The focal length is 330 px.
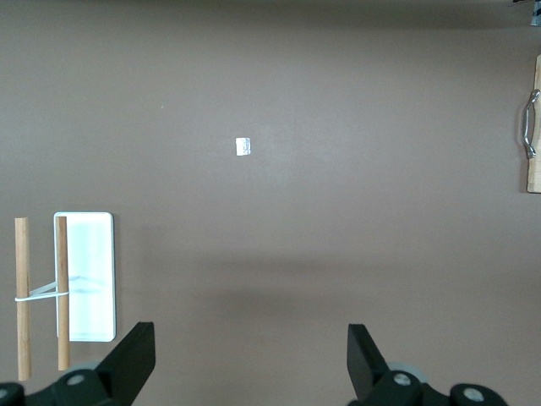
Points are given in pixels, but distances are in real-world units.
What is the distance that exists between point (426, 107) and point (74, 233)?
666 millimetres

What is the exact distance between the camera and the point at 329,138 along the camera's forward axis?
0.58 m

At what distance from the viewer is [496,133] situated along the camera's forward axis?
56.7 cm

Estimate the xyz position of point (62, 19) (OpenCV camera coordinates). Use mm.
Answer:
(-373, -332, 577)

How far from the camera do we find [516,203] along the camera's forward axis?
1.876 ft

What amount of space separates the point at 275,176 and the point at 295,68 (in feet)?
0.62

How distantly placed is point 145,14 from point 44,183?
1.161 feet

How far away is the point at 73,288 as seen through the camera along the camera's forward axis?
0.60 metres

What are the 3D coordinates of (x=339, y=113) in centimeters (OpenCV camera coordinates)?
(11.6, -16.3, 57.3)

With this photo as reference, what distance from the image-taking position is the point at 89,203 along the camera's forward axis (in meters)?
0.59

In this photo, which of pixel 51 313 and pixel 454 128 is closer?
pixel 454 128

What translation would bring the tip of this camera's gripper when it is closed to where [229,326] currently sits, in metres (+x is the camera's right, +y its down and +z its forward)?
(-0.069, 0.156, 0.433)

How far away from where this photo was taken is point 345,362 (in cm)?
59.4

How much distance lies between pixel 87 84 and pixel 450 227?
69.7cm

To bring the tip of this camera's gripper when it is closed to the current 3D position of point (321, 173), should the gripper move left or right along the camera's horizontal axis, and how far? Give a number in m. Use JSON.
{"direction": "right", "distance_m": 0.096}

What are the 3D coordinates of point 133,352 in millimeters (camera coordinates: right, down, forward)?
(-55, 57, 128)

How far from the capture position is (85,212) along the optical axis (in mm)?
590

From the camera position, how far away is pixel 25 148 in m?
0.59

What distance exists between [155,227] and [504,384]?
69.1cm

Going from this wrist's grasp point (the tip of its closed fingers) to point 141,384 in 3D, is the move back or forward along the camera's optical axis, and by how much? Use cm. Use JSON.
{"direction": "back", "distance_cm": 2.8}

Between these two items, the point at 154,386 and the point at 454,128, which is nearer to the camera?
the point at 454,128

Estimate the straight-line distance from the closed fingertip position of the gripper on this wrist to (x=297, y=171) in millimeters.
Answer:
438

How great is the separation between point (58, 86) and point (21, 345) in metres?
0.43

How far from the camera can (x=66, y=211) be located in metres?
0.60
